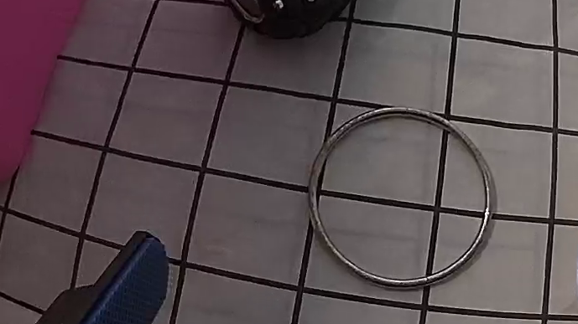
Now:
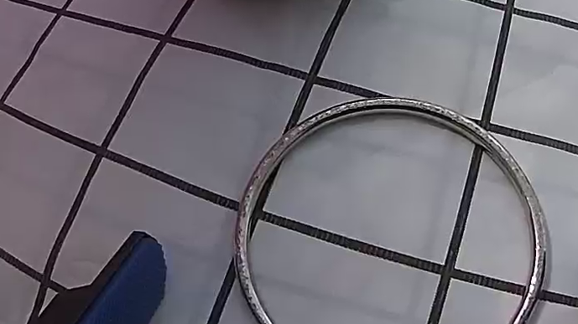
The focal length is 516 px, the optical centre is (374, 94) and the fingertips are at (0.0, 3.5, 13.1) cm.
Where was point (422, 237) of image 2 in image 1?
[419, 190]
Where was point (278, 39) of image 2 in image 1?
[306, 74]
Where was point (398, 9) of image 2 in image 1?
[381, 43]
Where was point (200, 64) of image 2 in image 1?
[257, 99]
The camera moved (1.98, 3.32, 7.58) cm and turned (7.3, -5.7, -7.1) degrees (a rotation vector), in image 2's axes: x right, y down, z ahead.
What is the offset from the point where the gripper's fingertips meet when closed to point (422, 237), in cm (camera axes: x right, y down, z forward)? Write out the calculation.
Same point in image 1: (419, 190)
Lens distortion: small
With the camera's turn undone = (419, 190) rotated by (-7.3, 5.7, 7.1) degrees = (457, 270)
Shift in x = 457 - 422 = 35 px
Pixels from centre = 457 - 374 = 83 px
Depth = (focal length * move right - pixels from centre * move ahead) / shift = (516 * 1.98 - 83 * 7.58) / 35 = (1021.68 - 629.14) / 35 = 392.54 / 35 = 11.2 cm
Right of the camera = (x - centre x) * depth / focal length = (422 - 374) * 11.2 / 516 = 1.0 cm
Down from the camera = (y - centre y) * depth / focal length = (237 - 94) * 11.2 / 516 = 3.1 cm
From the fingertips = (right, down, depth) - fingertips = (1.0, 3.1, 11.2) - (0.0, 3.5, 13.1) = (1.0, -0.4, -1.9) cm
Between the fingers? yes
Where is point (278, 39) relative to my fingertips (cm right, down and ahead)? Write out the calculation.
Same point in image 1: (306, 74)
Lens distortion: small
With the camera's turn undone = (306, 74) rotated by (-7.3, 5.7, 7.1) degrees = (356, 135)
Shift in y = 135 - 39 = 96 px
Pixels from centre = 135 - 94 = 41 px
Depth = (focal length * move down - pixels from centre * move ahead) / shift = (516 * 3.32 - 41 * 7.58) / 96 = (1713.12 - 310.78) / 96 = 1402.34 / 96 = 14.6 cm
Right of the camera = (x - centre x) * depth / focal length = (278 - 374) * 14.6 / 516 = -2.7 cm
Down from the camera = (y - centre y) * depth / focal length = (39 - 94) * 14.6 / 516 = -1.6 cm
From the fingertips = (right, down, depth) - fingertips = (-2.7, -1.6, 14.6) - (0.0, 3.5, 13.1) = (-2.7, -5.1, 1.5) cm
Between the fingers? no
